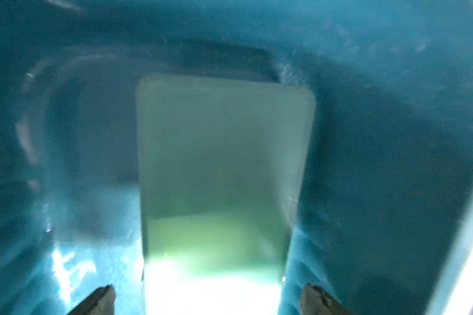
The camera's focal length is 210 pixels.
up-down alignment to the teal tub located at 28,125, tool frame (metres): 0.067 up
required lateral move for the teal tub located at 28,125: left
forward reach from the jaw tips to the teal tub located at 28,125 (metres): 0.030
